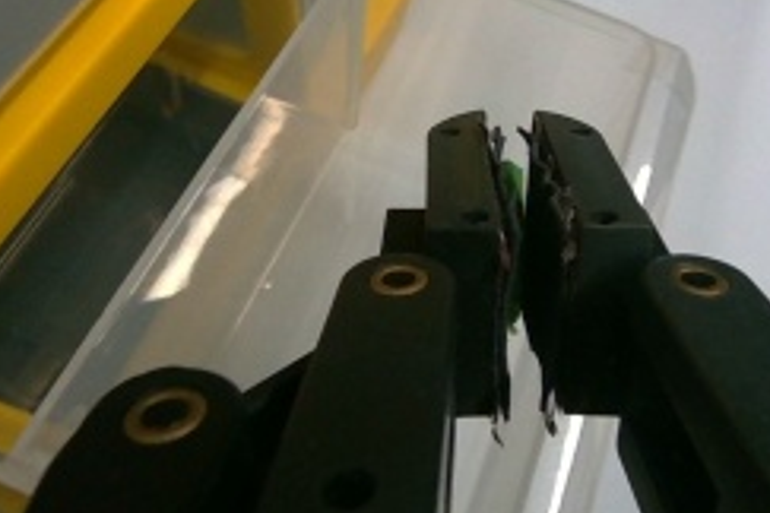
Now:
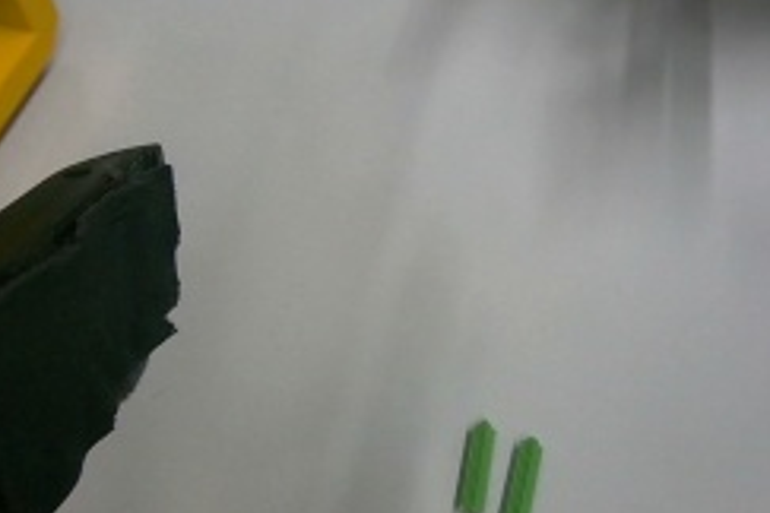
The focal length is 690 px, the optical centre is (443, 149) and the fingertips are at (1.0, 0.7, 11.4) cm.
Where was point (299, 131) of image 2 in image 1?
[656, 0]
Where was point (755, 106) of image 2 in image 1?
out of view
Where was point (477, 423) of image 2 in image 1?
out of view
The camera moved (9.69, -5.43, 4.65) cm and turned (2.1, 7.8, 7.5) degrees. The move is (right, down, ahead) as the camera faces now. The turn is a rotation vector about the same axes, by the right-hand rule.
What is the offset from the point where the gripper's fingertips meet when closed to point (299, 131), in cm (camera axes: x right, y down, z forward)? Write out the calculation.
Match in image 1: (656, 0)
Lens distortion: small
Without the rotation = (656, 0) rotated by (-2.1, -7.8, -7.5) degrees = (537, 11)
Parallax in x = 537 - 299 = 238 px
Pixels from centre = 537 - 443 = 94 px
Depth = (focal length * move right - pixels from centre * move ahead) / parallax = (690 * 9.69 - 94 * 4.65) / 238 = (6686.1 - 437.1) / 238 = 6249 / 238 = 26.3 cm
Right of the camera = (x - centre x) * depth / focal length = (299 - 443) * 26.3 / 690 = -5.5 cm
Down from the camera = (y - centre y) * depth / focal length = (131 - 149) * 26.3 / 690 = -0.7 cm
From the fingertips = (right, down, depth) - fingertips = (-5.5, -0.7, 26.3) - (1.0, 0.7, 11.4) = (-6.5, -1.4, 14.9) cm
Between the fingers? no
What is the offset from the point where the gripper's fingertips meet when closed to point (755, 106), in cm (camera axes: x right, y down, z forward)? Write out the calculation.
Match in image 1: out of view, so can't triangulate
Depth: about 30.4 cm
Right of the camera = (x - centre x) * depth / focal length = (755 - 443) * 30.4 / 690 = 13.7 cm
Down from the camera = (y - centre y) * depth / focal length = (106 - 149) * 30.4 / 690 = -1.9 cm
From the fingertips = (right, down, depth) - fingertips = (13.7, -1.9, 30.4) - (1.0, 0.7, 11.4) = (12.7, -2.6, 19.0) cm
Between the fingers? no
